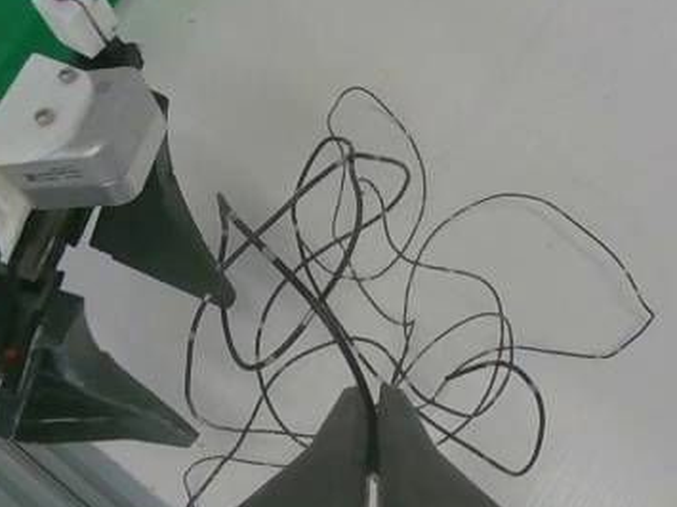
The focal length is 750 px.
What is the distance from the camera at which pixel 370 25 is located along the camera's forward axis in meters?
0.526

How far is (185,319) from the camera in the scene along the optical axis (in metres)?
0.483

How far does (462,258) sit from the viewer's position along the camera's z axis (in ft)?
1.537

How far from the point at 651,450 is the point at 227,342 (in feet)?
0.867

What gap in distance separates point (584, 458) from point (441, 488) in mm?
368

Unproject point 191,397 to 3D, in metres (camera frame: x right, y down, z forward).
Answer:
(-0.090, 0.090, 0.468)

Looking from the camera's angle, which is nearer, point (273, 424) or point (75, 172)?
point (75, 172)

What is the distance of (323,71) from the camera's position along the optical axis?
1.710ft

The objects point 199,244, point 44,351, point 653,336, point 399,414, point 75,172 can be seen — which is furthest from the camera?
point 653,336

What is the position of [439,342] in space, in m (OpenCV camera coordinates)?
(0.064, 0.054, 0.455)

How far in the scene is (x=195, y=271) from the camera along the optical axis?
40.0 cm

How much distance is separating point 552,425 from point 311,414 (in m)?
0.144

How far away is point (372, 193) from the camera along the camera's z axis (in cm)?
49.0

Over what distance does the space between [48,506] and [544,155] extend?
1.255 feet

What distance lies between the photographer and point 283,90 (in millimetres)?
522

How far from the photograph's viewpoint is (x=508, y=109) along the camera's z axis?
0.493 m

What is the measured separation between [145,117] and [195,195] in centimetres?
25.7

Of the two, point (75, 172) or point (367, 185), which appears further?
point (367, 185)

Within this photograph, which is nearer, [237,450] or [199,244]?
[199,244]

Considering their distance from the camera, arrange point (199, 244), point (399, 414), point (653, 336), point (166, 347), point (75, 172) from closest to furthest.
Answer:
point (399, 414), point (75, 172), point (199, 244), point (653, 336), point (166, 347)

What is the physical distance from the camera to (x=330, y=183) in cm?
49.6

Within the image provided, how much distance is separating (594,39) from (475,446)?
278mm

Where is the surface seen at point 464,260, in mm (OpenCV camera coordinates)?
(81, 4, 468)
